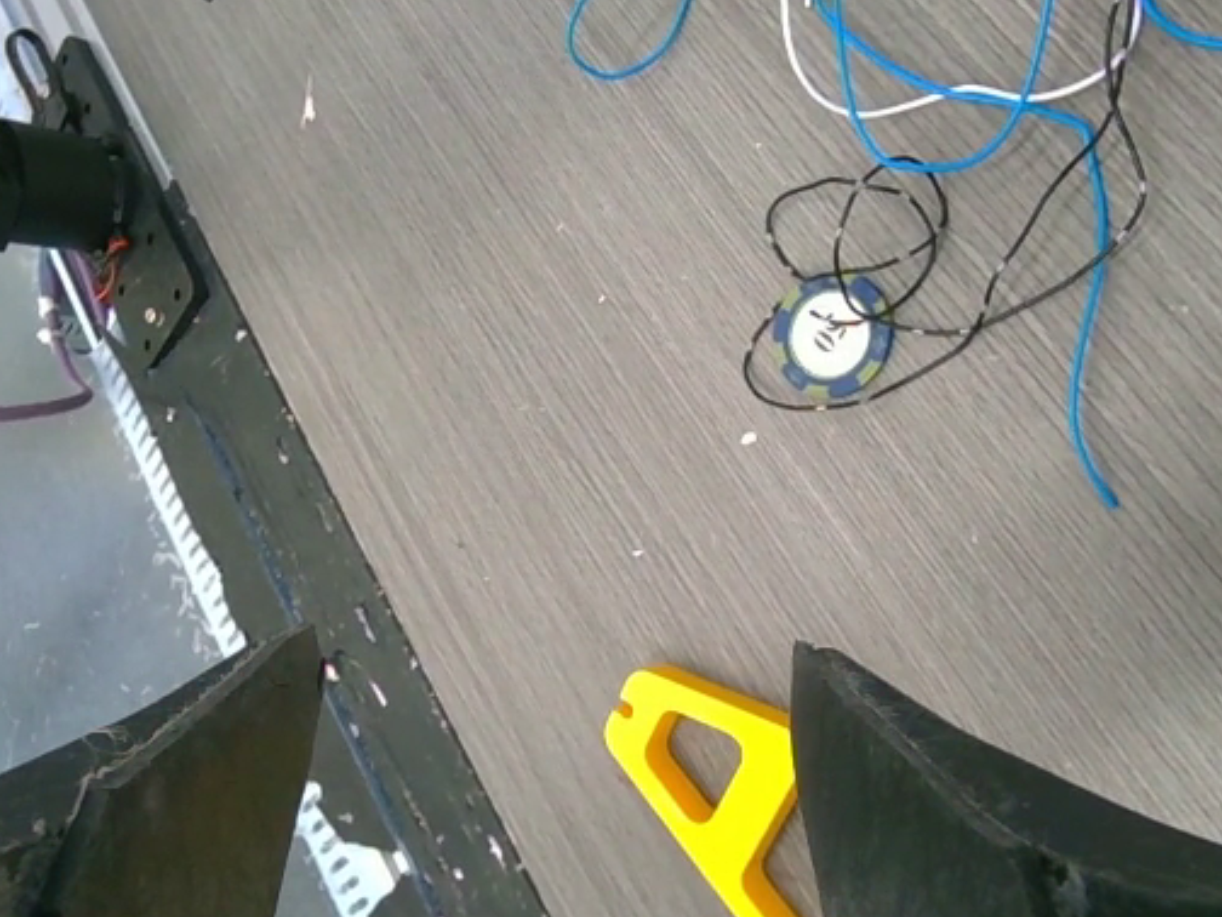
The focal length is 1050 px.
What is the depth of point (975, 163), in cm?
30.3
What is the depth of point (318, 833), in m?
0.520
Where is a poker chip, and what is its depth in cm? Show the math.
Pixel: (832, 345)
Endpoints: (816, 279), (848, 396)
Apparent size = √((848 − 816)² + (396 − 279)²) = 121 px
Actual size ≈ 3.9 cm
Distance from the camera = focal length × actual size ÷ apparent size = 1050 × 3.9 ÷ 121 = 33.8 cm
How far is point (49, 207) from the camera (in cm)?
53.5
